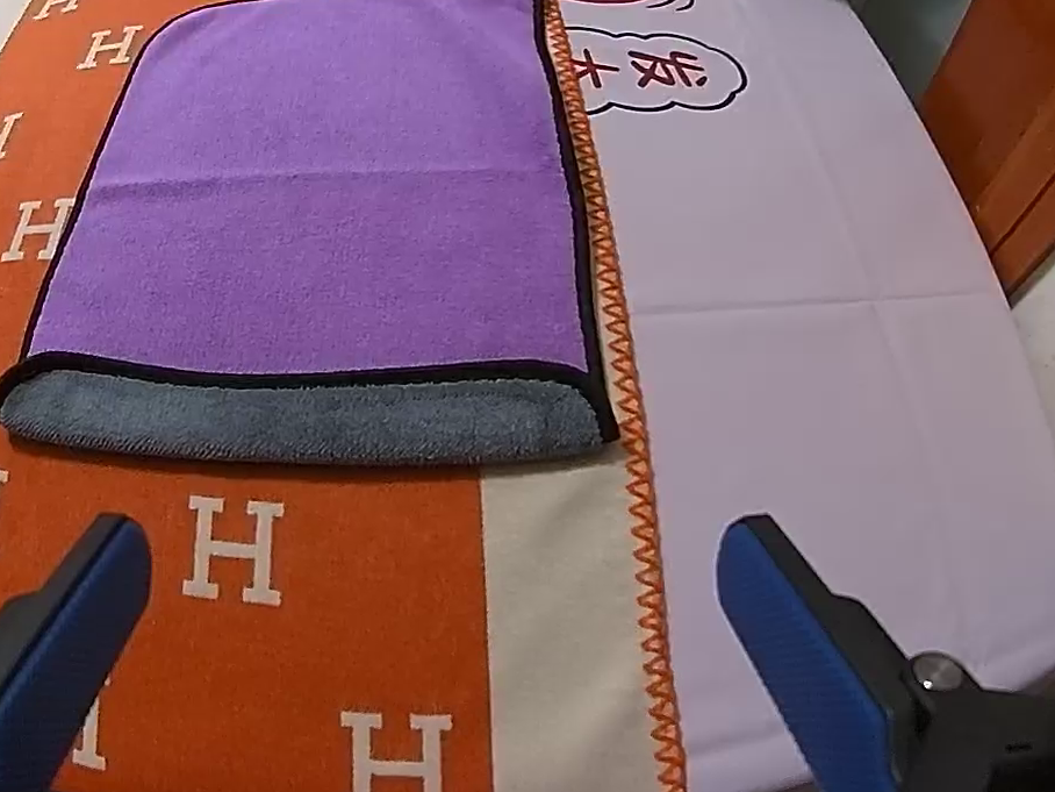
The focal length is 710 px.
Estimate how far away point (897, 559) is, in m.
0.268
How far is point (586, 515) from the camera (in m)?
0.290
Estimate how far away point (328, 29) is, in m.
0.452
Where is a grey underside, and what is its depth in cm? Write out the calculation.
Pixel: (466, 421)
Edges: (300, 462), (302, 387)
Span in pixels = √((302 − 300)² + (462 − 387)²) = 75 px
Physical span ≈ 3.4 cm
Depth = focal length × physical span / span in pixels = 710 × 3.4 / 75 = 32.2 cm
